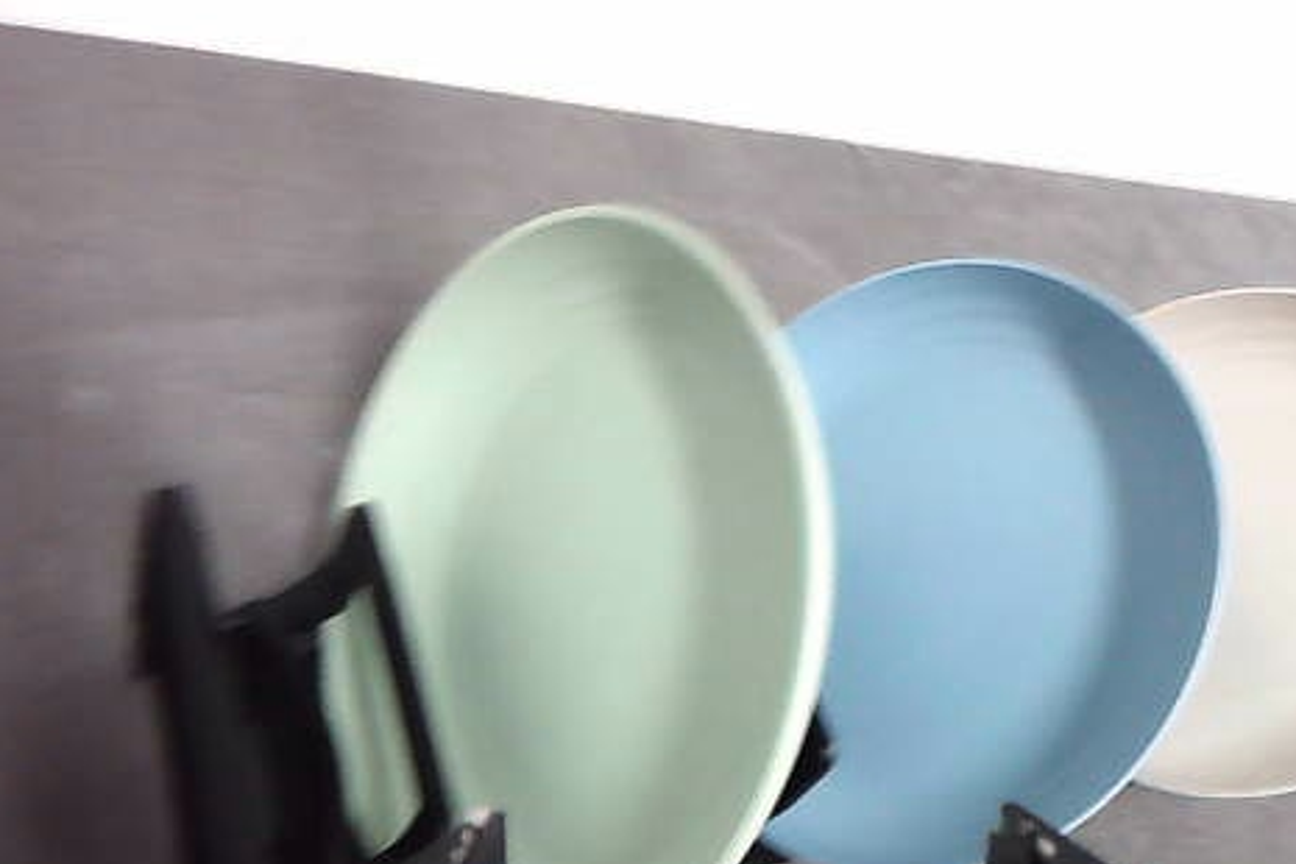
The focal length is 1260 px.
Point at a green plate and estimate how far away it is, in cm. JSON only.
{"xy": [583, 461], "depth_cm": 35.3}
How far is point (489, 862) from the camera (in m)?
0.120
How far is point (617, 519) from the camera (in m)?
0.344
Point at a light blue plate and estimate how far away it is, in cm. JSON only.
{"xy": [1024, 489], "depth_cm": 39.7}
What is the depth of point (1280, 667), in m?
0.472
